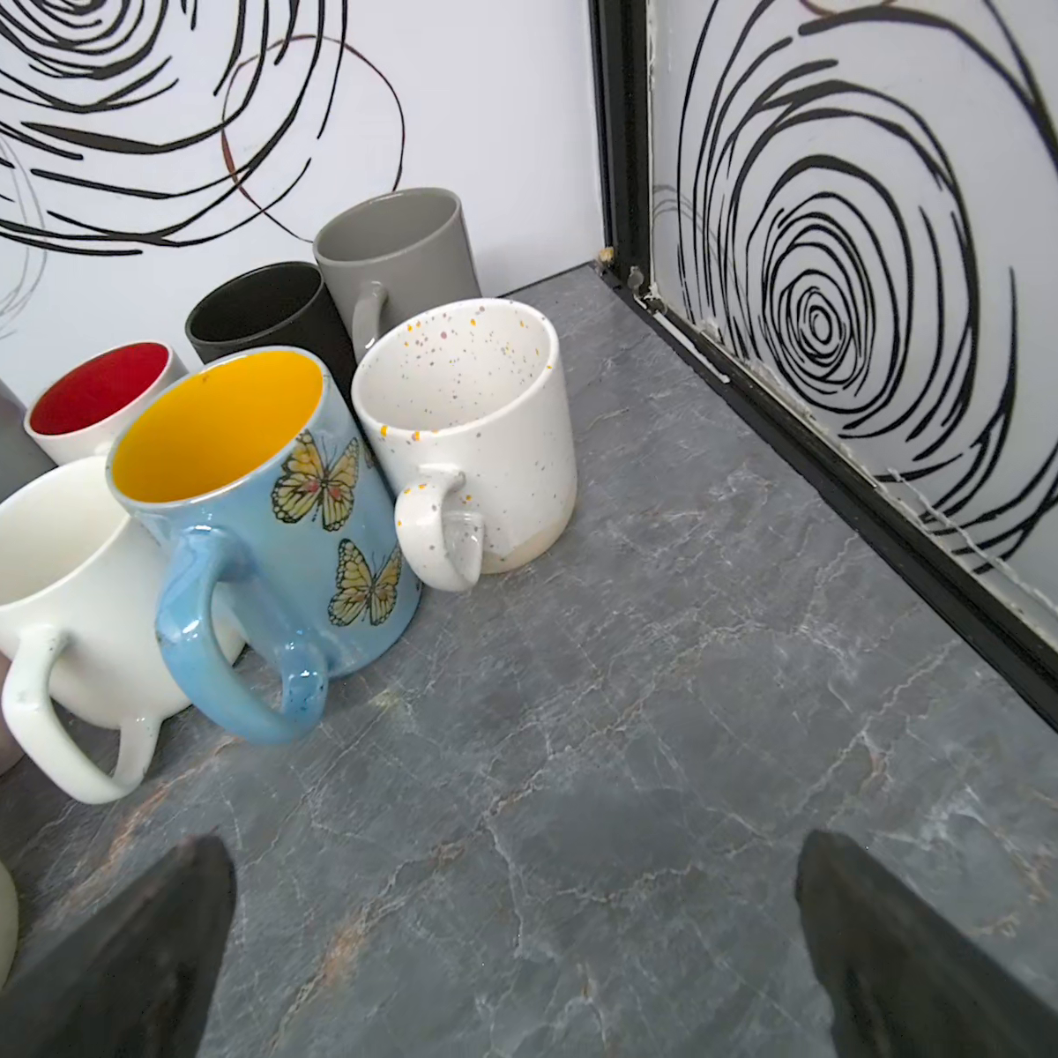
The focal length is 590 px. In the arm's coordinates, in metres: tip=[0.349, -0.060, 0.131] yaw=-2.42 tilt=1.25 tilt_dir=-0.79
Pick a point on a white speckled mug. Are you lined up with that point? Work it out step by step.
White speckled mug: at (466, 429)
Going straight down, the gripper lands at: (588, 1003)
Error right in the image ~ -0.025 m
Error up in the image ~ 0.146 m
Image right, in the arm's axes = (cos(yaw), sin(yaw)) = (cos(-2.42), sin(-2.42)) = (-0.751, -0.661)
Image up, in the arm's axes = (-sin(yaw), cos(yaw)) = (0.661, -0.751)
Move = error right * image right + error up * image up = -0.025 * (-0.751, -0.661) + 0.146 * (0.661, -0.751) = (0.115, -0.093) m
Goal = tip + move = (0.349, -0.060) + (0.115, -0.093) = (0.464, -0.153) m
Distance to move = sqrt(0.115**2 + (-0.093)**2) = 0.148 m
Lined up (within 0.02 m)? 0.148 >= 0.02, so no
